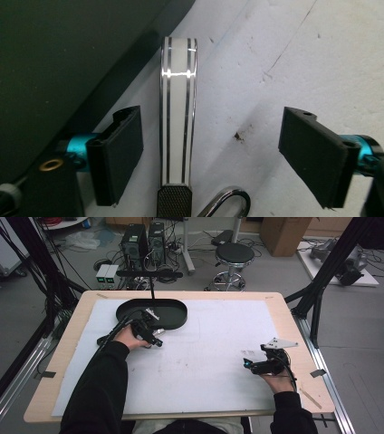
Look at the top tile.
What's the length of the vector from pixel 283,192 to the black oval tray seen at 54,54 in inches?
5.6
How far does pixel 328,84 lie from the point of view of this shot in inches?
4.7
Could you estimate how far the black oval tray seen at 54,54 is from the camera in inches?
4.1
